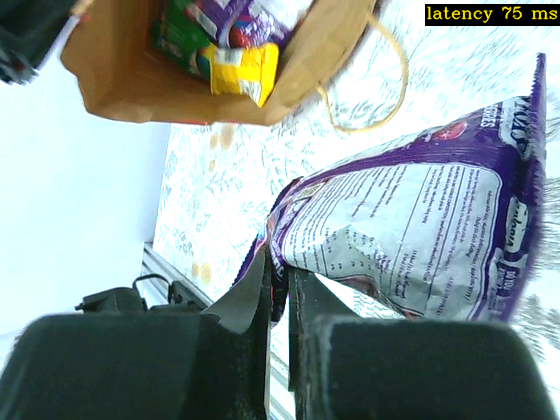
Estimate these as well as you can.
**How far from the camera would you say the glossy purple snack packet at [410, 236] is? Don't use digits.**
Ten centimetres.

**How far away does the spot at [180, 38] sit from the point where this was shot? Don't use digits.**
Forty-three centimetres.

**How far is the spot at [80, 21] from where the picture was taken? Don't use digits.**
Twenty-eight centimetres.

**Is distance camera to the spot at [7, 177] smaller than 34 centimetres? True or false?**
False.

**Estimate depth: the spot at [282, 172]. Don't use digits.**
Thirty-eight centimetres.

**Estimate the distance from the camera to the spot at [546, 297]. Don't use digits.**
Nineteen centimetres.

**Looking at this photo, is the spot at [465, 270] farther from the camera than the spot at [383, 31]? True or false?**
False.

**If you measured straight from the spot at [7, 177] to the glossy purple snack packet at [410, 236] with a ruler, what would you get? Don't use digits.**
Seventy-one centimetres.

